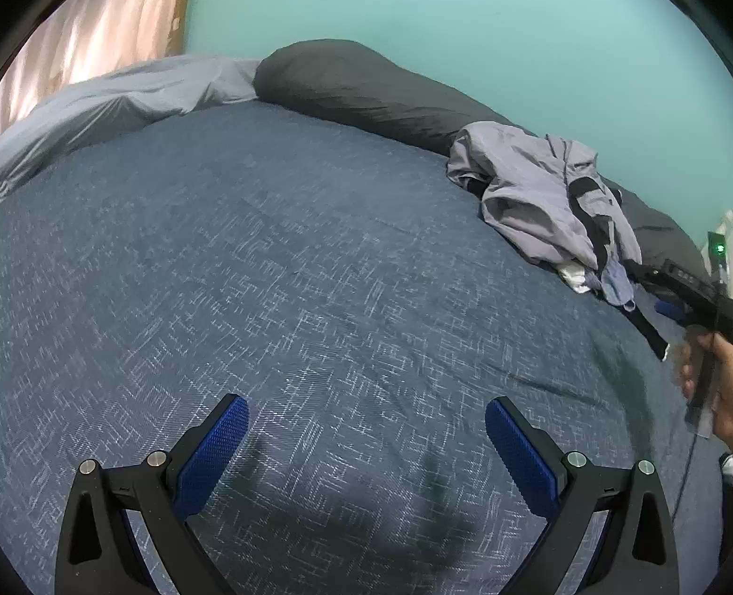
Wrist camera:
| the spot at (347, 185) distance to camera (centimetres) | 42.0 |
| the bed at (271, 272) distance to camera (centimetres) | 24.9 |
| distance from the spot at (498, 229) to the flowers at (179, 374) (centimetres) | Not in view |
